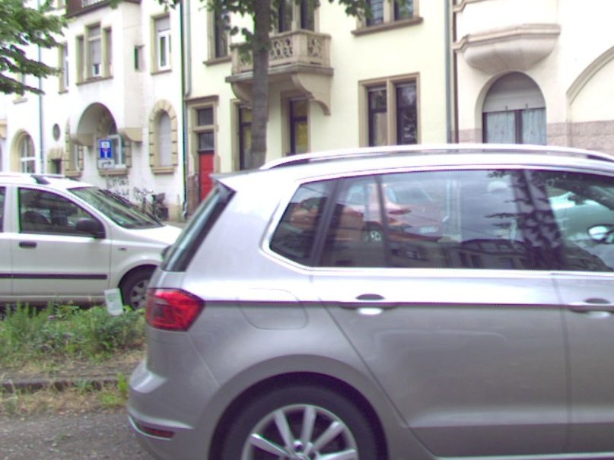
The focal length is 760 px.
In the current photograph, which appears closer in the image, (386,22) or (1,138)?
(386,22)

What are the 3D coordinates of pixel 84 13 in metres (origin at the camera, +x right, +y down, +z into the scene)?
(-8.67, -8.39, 31.27)

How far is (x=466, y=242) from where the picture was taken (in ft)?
14.7

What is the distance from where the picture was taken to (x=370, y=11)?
6830mm

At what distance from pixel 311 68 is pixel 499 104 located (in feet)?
19.5

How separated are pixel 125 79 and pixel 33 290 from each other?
2234cm

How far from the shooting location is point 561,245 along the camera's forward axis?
3.05m

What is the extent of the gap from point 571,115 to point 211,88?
13919 mm

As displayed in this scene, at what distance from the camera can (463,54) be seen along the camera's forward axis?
57.4ft

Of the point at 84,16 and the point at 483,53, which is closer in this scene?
the point at 483,53

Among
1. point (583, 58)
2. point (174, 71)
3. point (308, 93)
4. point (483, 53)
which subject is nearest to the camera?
point (583, 58)

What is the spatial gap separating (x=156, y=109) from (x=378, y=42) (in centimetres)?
1151

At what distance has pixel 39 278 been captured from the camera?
837cm

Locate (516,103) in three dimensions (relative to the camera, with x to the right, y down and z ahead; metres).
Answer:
(4.88, -2.84, 16.97)

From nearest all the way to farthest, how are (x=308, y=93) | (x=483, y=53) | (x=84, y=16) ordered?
(x=483, y=53) → (x=308, y=93) → (x=84, y=16)

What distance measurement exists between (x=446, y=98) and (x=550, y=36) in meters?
3.28

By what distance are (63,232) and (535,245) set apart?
6.27 metres

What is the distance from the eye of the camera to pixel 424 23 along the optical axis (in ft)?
61.7

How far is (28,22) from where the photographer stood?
1474 cm

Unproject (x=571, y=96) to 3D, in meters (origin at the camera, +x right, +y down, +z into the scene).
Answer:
(5.69, -2.78, 15.62)

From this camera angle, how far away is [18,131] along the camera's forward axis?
38849 mm

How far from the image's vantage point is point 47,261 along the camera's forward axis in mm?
8310

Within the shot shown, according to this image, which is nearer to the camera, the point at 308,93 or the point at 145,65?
the point at 308,93
